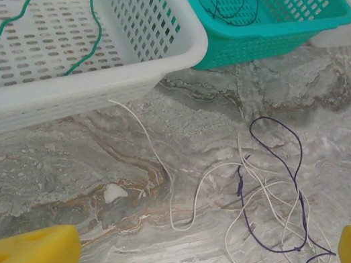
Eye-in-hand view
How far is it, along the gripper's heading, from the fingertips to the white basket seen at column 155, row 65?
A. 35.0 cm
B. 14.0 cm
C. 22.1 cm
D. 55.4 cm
B.

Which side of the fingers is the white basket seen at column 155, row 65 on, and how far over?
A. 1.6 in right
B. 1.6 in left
B.

